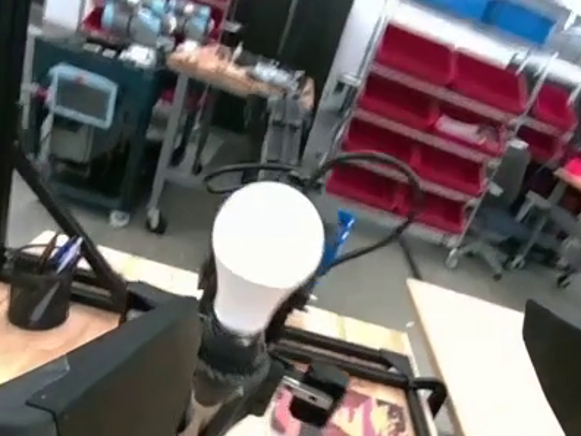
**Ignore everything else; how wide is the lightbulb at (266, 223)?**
Approximately 5.5 centimeters

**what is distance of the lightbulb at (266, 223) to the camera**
Approximately 24.3 centimeters

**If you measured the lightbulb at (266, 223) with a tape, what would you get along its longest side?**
Approximately 8.2 centimeters

